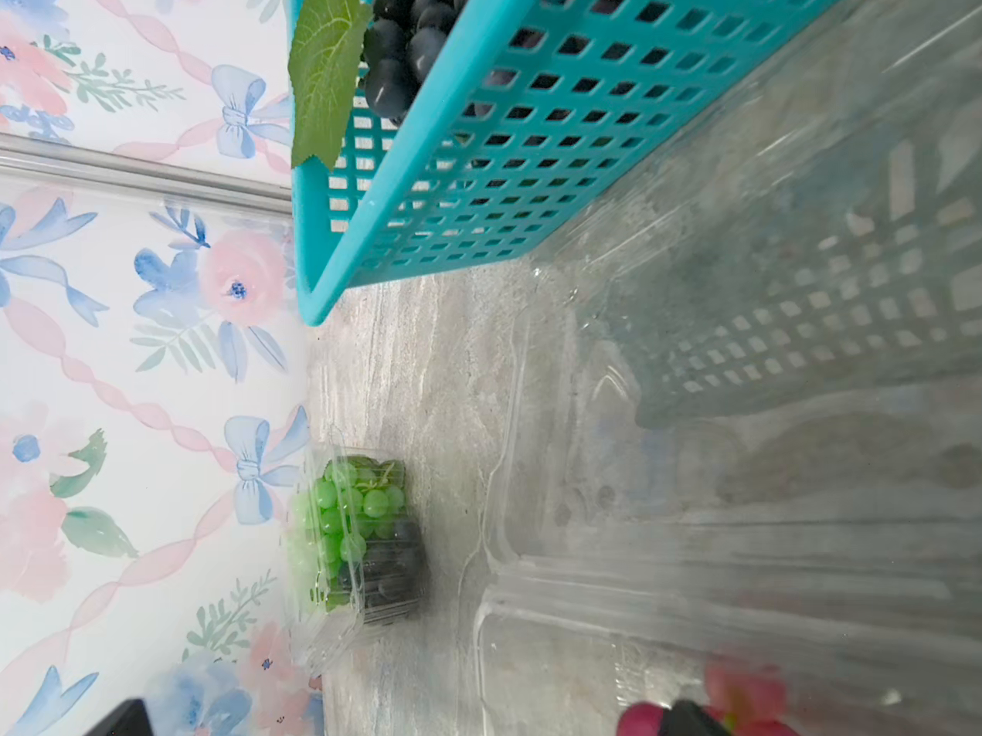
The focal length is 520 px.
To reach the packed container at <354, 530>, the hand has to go left.
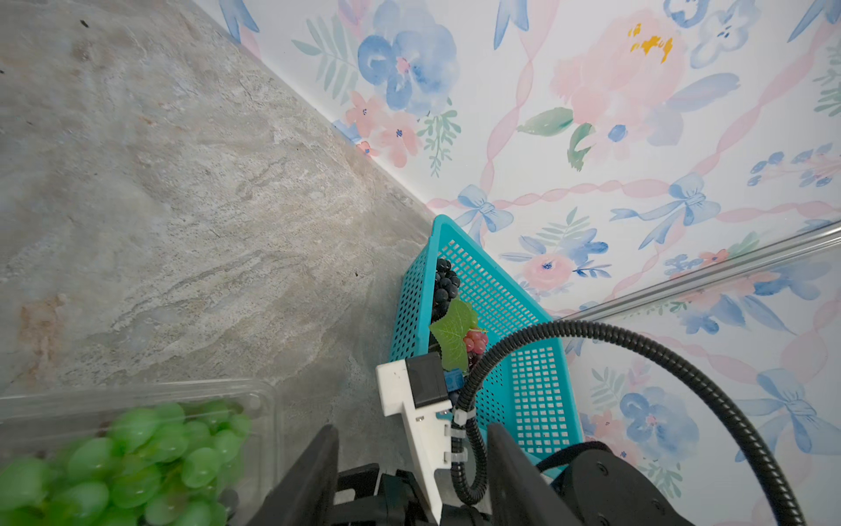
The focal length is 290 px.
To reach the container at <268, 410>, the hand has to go left.
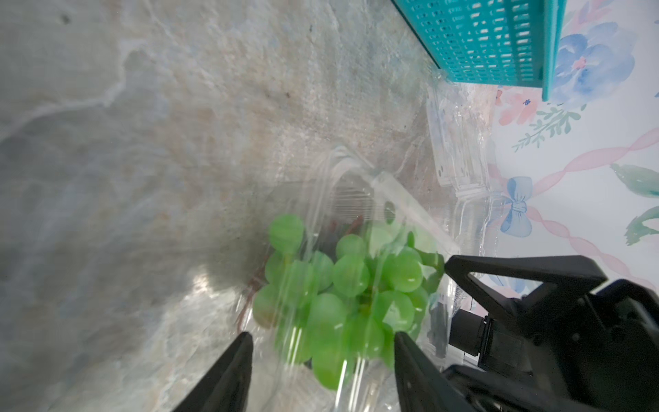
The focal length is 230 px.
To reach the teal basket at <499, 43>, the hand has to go right.
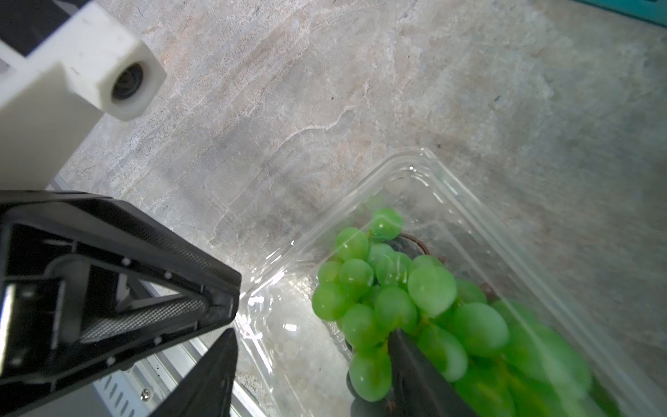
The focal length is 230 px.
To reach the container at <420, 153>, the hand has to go right.
